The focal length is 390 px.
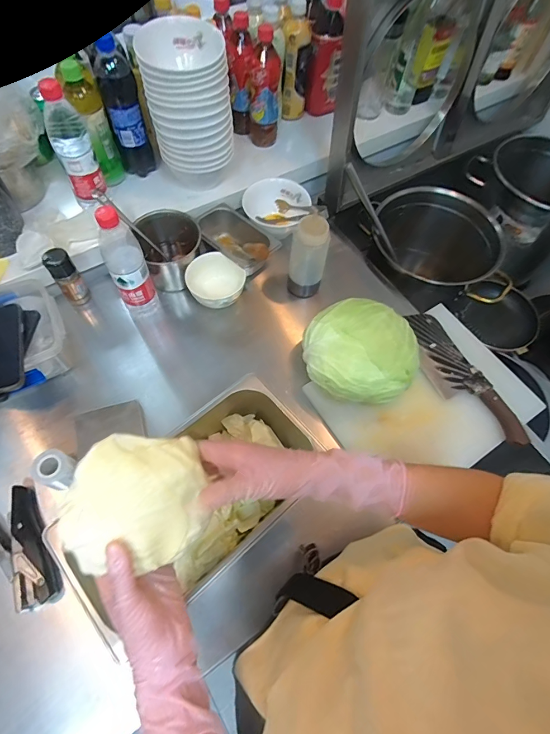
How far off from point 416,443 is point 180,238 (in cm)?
61.6

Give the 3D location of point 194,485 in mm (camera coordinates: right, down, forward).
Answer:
(-75, 110, 364)

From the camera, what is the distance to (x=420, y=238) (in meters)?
1.10

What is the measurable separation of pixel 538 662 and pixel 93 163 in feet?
2.88

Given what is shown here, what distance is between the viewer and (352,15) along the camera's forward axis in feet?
2.20

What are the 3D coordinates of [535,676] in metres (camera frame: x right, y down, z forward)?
(0.130, 0.155, 0.196)

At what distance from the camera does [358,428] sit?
26.70 inches

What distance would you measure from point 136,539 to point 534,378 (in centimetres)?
115.8

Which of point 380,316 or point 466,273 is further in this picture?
point 466,273

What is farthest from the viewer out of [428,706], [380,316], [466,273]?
[466,273]

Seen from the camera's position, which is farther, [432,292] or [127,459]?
[432,292]

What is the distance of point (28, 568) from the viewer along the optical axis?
1.765ft

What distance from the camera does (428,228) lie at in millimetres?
1076

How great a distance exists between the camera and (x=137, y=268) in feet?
2.25

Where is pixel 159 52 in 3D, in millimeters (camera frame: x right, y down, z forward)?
(-210, -571, 714)

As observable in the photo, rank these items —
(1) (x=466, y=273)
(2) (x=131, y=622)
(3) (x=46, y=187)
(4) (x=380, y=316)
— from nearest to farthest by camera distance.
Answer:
(2) (x=131, y=622) → (4) (x=380, y=316) → (3) (x=46, y=187) → (1) (x=466, y=273)

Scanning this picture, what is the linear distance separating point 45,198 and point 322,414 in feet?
2.45

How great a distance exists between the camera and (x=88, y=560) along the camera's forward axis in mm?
340

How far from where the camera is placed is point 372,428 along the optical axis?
0.68 meters

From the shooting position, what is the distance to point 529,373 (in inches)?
44.21

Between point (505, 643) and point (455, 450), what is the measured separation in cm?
47.2

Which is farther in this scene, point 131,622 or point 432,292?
point 432,292

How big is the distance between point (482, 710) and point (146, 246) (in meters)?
0.81
